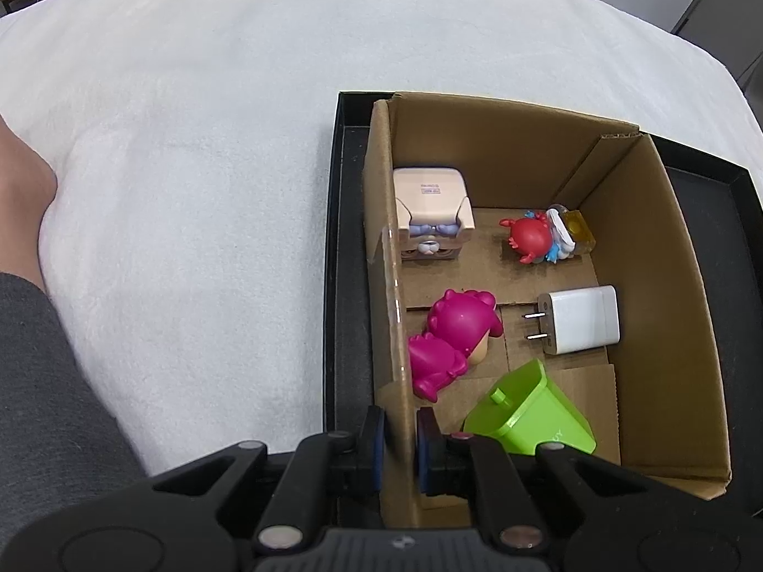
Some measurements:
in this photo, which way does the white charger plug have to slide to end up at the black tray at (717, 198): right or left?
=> right
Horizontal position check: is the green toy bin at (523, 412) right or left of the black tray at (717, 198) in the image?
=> left
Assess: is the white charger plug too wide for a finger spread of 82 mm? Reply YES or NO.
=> NO
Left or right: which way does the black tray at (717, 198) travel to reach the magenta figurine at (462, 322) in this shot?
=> left
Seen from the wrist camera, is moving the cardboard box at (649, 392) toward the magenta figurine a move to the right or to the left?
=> left
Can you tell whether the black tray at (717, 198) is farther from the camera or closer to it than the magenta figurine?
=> farther
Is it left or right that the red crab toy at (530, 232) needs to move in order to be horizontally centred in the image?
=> left
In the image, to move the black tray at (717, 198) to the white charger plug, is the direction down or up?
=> down
